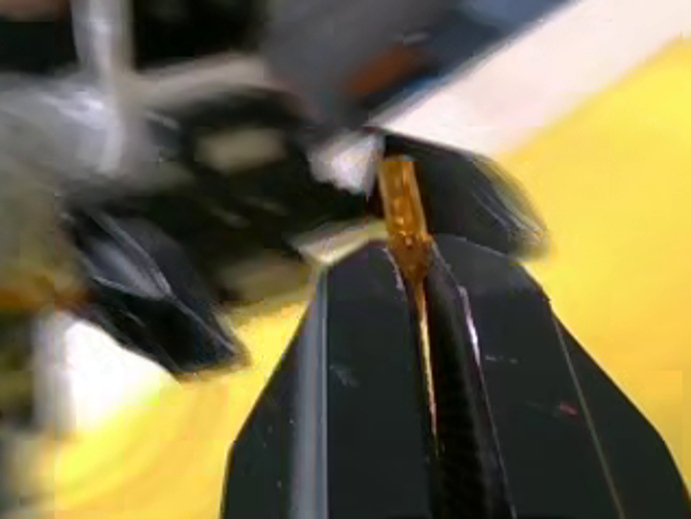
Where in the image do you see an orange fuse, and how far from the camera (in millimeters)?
(404, 216), 102 millimeters

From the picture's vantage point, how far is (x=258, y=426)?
0.069 metres

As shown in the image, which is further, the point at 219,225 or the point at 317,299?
the point at 219,225

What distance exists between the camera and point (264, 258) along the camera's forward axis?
0.237 m

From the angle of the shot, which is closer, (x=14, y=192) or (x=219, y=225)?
(x=219, y=225)

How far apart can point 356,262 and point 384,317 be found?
0.010 meters

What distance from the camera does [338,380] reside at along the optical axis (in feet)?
0.225

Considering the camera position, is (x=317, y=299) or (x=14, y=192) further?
(x=14, y=192)

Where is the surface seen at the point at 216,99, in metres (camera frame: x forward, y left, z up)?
(0.233, 0.036, 0.044)

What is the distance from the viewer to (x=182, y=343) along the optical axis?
17.8 centimetres

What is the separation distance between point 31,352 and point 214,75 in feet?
0.550

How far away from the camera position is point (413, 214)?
10.2cm

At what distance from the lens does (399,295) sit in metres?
0.078

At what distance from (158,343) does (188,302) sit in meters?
0.012

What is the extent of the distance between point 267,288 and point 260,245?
0.041ft

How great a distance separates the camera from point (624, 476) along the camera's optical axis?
6.4 centimetres

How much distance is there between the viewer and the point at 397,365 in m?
0.070

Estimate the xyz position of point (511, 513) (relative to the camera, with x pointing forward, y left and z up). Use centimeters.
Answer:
(6.0, -1.1, -1.7)
